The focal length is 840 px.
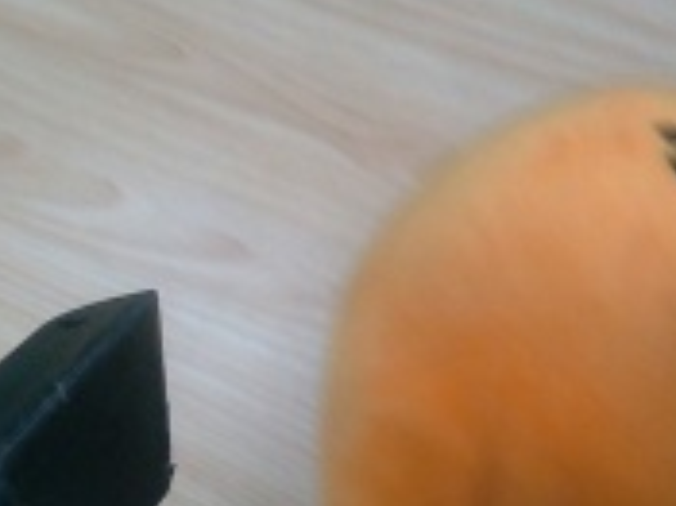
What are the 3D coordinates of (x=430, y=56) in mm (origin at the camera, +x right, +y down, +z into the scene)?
(34, -72, 310)

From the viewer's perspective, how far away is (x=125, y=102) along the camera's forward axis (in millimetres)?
304

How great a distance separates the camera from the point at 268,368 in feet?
0.796

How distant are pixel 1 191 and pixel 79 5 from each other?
8.9 cm

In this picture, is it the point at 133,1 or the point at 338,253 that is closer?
the point at 338,253

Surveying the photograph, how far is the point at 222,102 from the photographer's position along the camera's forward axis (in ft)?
0.991

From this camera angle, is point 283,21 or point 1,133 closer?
point 1,133

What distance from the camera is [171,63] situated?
31.4cm

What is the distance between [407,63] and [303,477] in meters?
0.157

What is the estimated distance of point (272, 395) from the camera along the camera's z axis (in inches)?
9.36

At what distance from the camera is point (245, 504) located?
0.221m

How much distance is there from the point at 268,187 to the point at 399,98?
58 millimetres

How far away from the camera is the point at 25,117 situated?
0.303 meters

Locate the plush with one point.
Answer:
[616, 422]

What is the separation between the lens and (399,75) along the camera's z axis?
0.305 metres

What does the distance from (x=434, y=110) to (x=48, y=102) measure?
0.135 metres

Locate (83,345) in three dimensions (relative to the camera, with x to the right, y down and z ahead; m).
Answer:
(-0.025, 0.009, 0.084)

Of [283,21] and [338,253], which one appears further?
[283,21]
